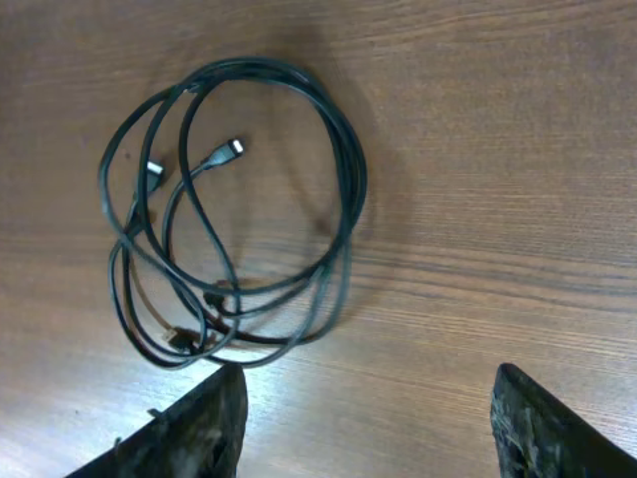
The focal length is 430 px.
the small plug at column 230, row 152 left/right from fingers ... left 117 mm
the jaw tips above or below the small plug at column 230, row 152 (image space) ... below
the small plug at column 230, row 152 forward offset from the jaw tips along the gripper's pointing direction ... 279 mm
